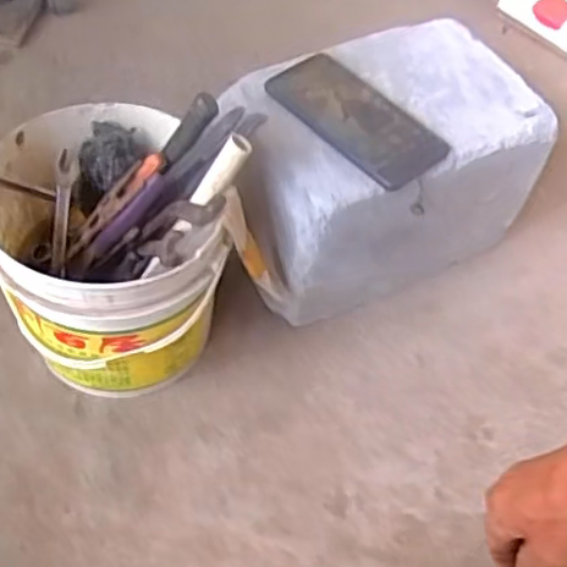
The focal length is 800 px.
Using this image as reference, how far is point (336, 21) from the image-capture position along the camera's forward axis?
1161mm

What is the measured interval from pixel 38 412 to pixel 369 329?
13.04 inches

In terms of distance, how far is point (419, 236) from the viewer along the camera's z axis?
79.0 centimetres

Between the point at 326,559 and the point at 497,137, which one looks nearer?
the point at 326,559

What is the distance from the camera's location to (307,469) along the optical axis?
0.71 m

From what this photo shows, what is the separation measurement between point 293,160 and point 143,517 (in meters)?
0.33

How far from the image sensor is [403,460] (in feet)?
2.38

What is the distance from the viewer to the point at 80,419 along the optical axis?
70.6 centimetres

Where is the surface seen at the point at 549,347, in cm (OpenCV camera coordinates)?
(26.3, 6.4, 81.0)

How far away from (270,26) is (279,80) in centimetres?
44.4

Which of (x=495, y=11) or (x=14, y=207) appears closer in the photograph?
(x=14, y=207)

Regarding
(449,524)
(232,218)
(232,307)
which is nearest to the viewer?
(232,218)

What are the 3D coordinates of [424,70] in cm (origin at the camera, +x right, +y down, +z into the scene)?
(13.6, -20.6, 78.5)

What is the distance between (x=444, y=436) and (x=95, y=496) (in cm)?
31.9

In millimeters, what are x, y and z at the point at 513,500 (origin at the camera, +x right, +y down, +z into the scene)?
(137, 130, 483)

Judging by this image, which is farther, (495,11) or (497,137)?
(495,11)

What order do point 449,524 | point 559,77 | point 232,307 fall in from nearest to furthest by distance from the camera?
1. point 449,524
2. point 232,307
3. point 559,77

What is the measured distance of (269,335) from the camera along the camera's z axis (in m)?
0.79

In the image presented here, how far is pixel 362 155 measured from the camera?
695 millimetres

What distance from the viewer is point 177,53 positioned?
1.02m

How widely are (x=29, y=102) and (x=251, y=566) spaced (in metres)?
0.63

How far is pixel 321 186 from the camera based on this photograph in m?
0.68

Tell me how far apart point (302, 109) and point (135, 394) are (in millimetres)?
300
